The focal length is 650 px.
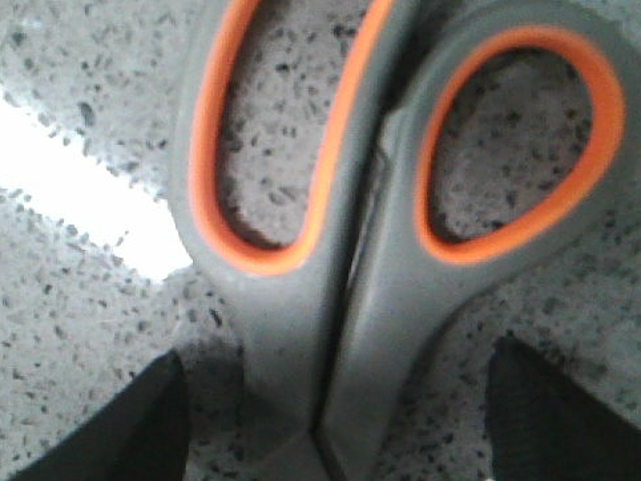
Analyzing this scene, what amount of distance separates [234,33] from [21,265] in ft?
0.194

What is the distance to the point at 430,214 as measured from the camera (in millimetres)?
120

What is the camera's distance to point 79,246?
124mm

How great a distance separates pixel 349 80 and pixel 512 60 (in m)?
0.032

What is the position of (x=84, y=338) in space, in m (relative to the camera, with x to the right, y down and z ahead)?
(-0.045, 0.018, 0.127)

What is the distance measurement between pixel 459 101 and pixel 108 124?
2.54 inches

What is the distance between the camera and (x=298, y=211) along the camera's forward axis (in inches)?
4.77

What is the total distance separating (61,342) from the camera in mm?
127

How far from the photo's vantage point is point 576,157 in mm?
118

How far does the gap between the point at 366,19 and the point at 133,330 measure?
2.82 inches

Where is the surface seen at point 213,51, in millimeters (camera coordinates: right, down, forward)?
(-18, -32, 109)

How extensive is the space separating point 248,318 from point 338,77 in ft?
0.152

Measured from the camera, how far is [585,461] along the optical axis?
0.077 metres

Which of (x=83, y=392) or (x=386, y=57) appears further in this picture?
(x=83, y=392)

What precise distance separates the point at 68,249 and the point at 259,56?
5.1 centimetres

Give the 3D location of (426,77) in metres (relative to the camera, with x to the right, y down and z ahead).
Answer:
(0.018, -0.027, 0.108)

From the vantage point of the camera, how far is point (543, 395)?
0.092 m

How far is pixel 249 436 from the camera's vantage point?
0.122 meters

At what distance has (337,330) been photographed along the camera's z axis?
11.8 cm
